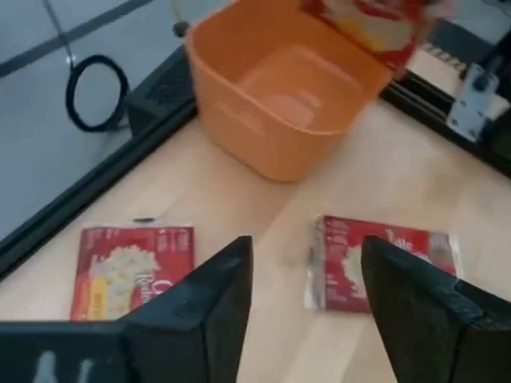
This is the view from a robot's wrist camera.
I need to move sideways to line up with the bag at (132, 270), and the move is 142 millimeters to the left.
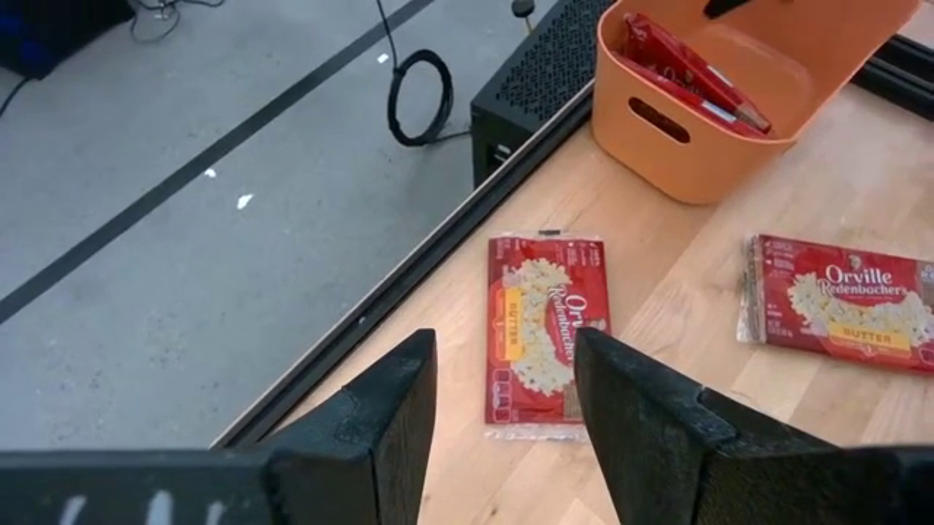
I need to move sideways to line up with the black frame rail at (438, 248), and the move is 40 millimeters to the left.
